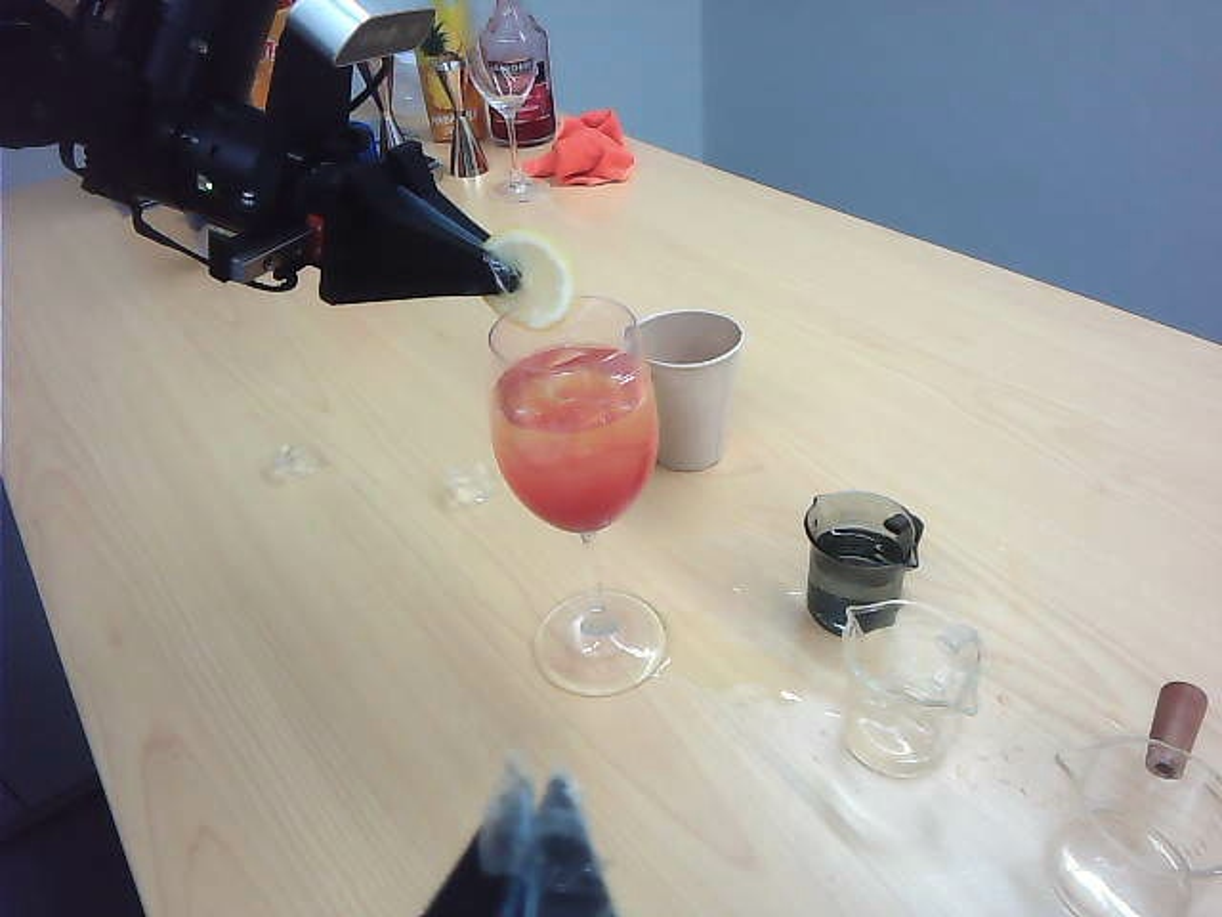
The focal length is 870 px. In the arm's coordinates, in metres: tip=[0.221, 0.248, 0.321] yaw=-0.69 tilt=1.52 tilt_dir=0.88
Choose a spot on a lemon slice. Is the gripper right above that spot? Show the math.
Lemon slice: pixel (541, 300)
Where the gripper would land: below the picture
Offset right in the picture ≈ -0.035 m
Offset up in the picture ≈ 0.302 m
Picture right, in the arm's axes = (cos(yaw), sin(yaw)) = (cos(-0.69), sin(-0.69)) = (0.771, -0.637)
Picture up, in the arm's axes = (-sin(yaw), cos(yaw)) = (0.637, 0.771)
Move = offset right × picture right + offset up × picture up = -0.035 × (0.771, -0.637) + 0.302 × (0.637, 0.771) = (0.165, 0.255) m
New position = tip + move = (0.221, 0.248) + (0.165, 0.255) = (0.386, 0.503) m
Length of the move = √(0.165² + 0.255²) = 0.304 m
Lined up (within 0.02 m)? 0.304 ≥ 0.02, so no
